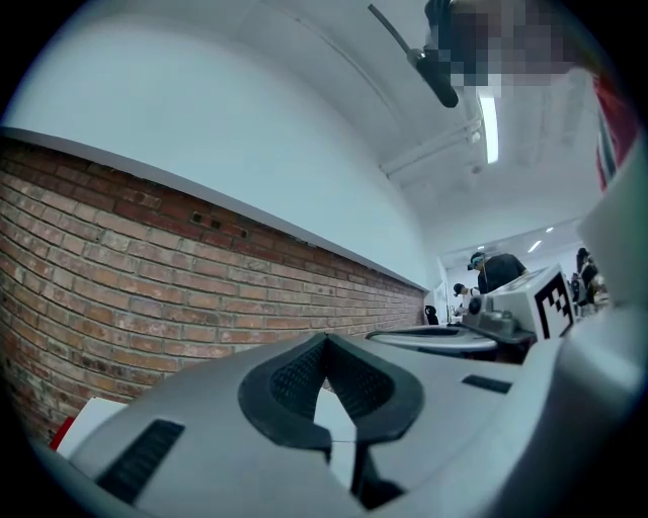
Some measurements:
* **depth to the surface at (337,318):** 0.89 m
* **farthest of the surface at (380,222) and the surface at (326,372):** the surface at (380,222)
* **greater camera distance (the surface at (211,275), the surface at (343,355)):** the surface at (211,275)
* **depth of the surface at (198,357):** 0.39 m
* **the surface at (395,284) camera distance:** 1.62 m
* **real distance the surface at (395,284) to the surface at (380,222):** 0.76 m
* **d(the surface at (211,275), the surface at (198,357)):** 0.30 m
